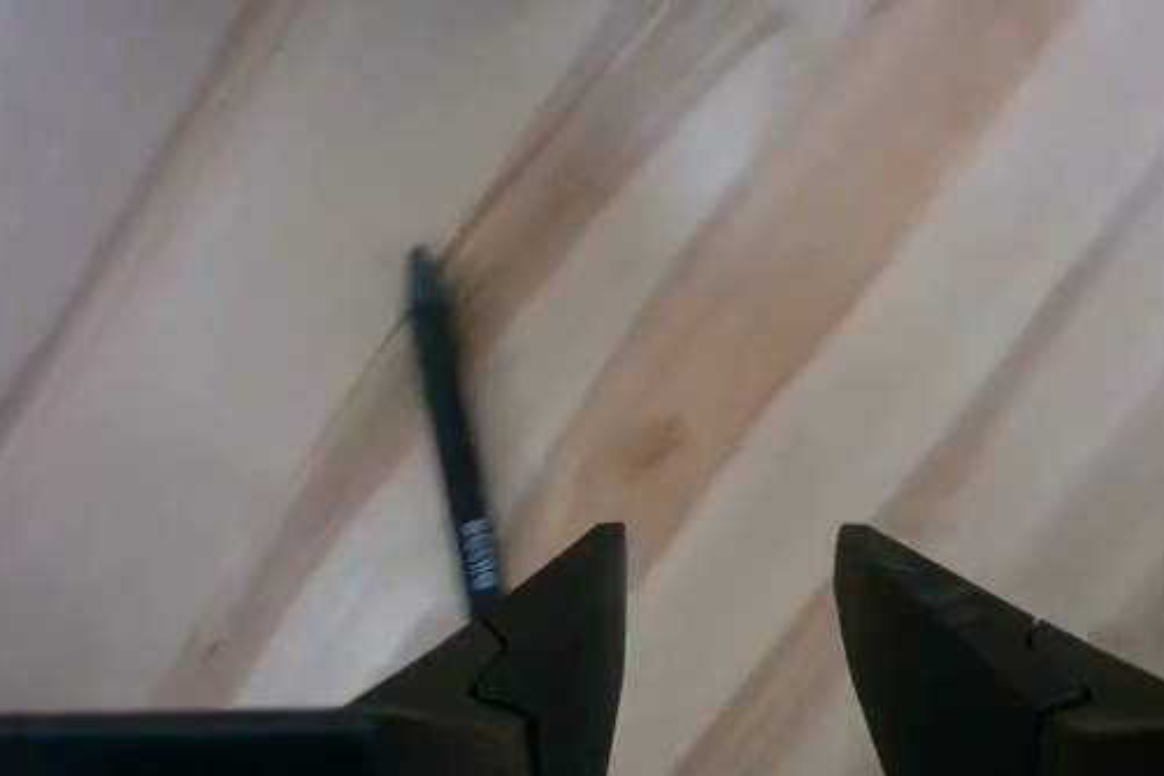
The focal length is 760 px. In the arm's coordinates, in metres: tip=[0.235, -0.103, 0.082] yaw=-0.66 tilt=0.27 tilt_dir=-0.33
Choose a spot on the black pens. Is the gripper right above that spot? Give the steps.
Black pens: at (451, 447)
Spot straight below the gripper: (624, 418)
Gap right in the image ≈ -0.042 m
Gap up in the image ≈ -0.003 m
Image right, in the arm's axes = (cos(yaw), sin(yaw)) = (cos(-0.66), sin(-0.66)) = (0.790, -0.613)
Image up, in the arm's axes = (-sin(yaw), cos(yaw)) = (0.613, 0.790)
Move = gap right · image right + gap up · image up = -0.042 · (0.790, -0.613) + (-0.003) · (0.613, 0.790) = (-0.035, 0.023) m
Target = tip + move = (0.235, -0.103) + (-0.035, 0.023) = (0.200, -0.080) m
Length of the move = √((-0.035)² + 0.023²) = 0.042 m
Lined up (within 0.02 m)? 0.042 ≥ 0.02, so no
